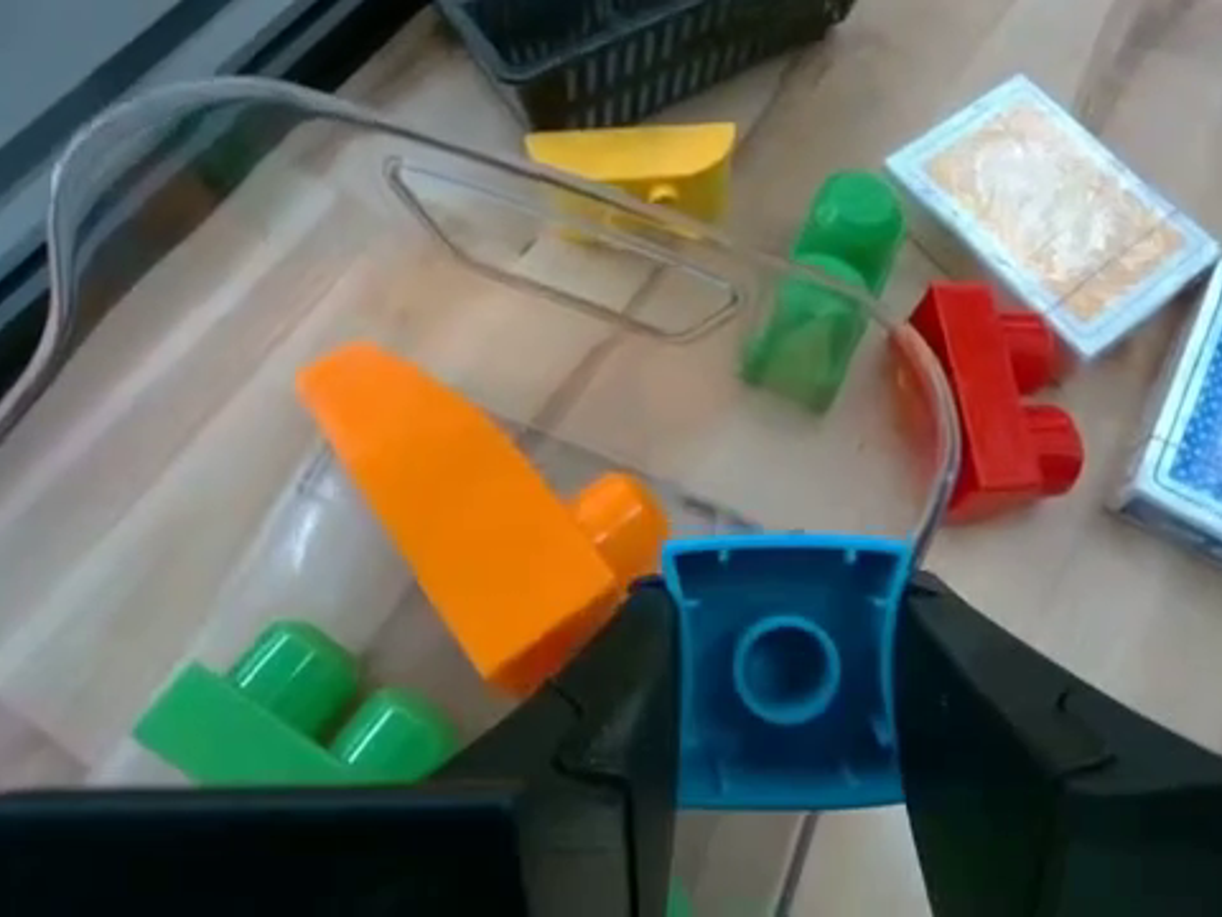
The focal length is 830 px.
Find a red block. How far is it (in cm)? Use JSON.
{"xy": [986, 396], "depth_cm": 22.2}
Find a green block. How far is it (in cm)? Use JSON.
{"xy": [296, 701], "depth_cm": 19.2}
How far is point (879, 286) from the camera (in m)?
0.249
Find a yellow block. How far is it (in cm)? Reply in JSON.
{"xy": [640, 166], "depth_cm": 24.4}
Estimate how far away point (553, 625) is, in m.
0.193
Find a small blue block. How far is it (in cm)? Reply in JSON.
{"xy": [777, 668], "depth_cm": 9.9}
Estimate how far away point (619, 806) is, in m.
0.061
